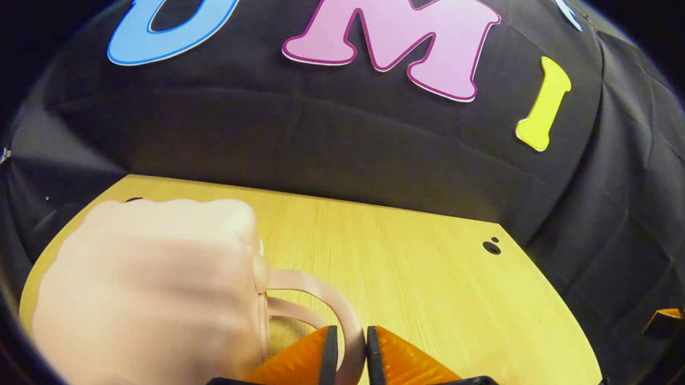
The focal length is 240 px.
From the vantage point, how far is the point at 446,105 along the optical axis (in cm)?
40.7

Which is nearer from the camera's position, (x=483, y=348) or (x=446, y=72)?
(x=483, y=348)

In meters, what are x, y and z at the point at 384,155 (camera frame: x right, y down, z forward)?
(0.082, -0.086, 0.483)

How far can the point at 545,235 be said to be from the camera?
0.64 metres

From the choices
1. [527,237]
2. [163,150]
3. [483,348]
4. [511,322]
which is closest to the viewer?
[483,348]

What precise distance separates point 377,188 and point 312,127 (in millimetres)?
212

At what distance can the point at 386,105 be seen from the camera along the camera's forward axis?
0.41 meters

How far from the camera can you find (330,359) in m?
0.09

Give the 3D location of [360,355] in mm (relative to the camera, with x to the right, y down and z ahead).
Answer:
(9, 103, 107)

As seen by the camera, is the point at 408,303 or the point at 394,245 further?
the point at 394,245

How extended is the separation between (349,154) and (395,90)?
0.559 ft

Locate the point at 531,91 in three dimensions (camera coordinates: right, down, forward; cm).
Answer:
(42.0, -28.5, 38.0)

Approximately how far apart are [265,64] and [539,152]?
0.66 m

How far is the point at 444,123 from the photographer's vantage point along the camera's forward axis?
433 millimetres

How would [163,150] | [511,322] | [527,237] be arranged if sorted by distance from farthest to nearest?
[527,237] → [163,150] → [511,322]

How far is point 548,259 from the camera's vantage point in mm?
607

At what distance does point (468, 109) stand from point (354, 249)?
1.258 feet

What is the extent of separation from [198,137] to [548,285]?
36.00 inches

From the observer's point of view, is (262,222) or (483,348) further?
(262,222)

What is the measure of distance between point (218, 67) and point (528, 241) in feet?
3.50

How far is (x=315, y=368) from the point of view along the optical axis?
76mm

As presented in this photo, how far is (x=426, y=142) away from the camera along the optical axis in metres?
0.46

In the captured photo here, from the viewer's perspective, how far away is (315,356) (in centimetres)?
8.8
